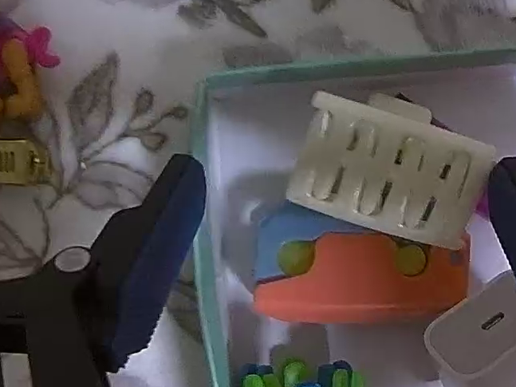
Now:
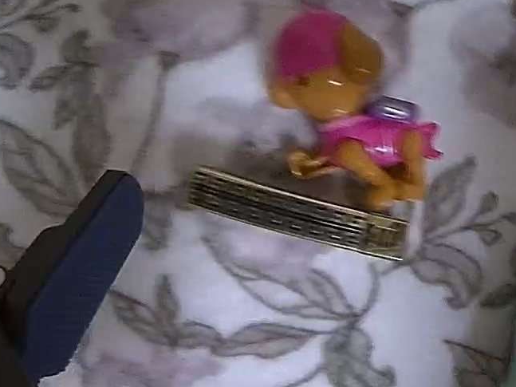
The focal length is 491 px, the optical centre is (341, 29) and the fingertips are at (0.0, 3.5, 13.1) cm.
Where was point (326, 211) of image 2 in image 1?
out of view
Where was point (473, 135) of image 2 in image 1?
[112, 30]
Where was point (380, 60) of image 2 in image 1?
out of view
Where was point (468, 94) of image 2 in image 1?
out of view
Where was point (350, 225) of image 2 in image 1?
out of view
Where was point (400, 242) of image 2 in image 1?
[44, 166]
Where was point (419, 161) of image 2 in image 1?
[29, 71]
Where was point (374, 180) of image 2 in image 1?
out of view
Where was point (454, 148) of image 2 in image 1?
[90, 49]
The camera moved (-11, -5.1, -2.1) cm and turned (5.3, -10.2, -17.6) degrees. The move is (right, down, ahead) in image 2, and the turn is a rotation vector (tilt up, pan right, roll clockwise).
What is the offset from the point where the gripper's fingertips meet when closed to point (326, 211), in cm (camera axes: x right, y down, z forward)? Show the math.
Match in image 1: out of view, so can't triangulate
Depth ≈ 16.5 cm
Right of the camera ≈ -0.5 cm
Down from the camera ≈ 6.4 cm
From the fingertips = (right, down, depth) - fingertips = (-0.5, 6.4, 16.5) - (0.0, 3.5, 13.1) = (-0.5, 2.9, 3.4) cm
Would closing now pinch that exact spot? no
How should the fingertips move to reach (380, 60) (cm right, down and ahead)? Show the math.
Match in image 1: out of view, so can't triangulate
Depth ≈ 17.3 cm
Right of the camera = (x - centre x) · depth / focal length = (380 - 341) · 17.3 / 491 = 1.4 cm
Down from the camera = (y - centre y) · depth / focal length = (60 - 29) · 17.3 / 491 = 1.1 cm
From the fingertips = (right, down, depth) - fingertips = (1.4, 1.1, 17.3) - (0.0, 3.5, 13.1) = (1.4, -2.4, 4.2) cm
Would closing now pinch that exact spot? no
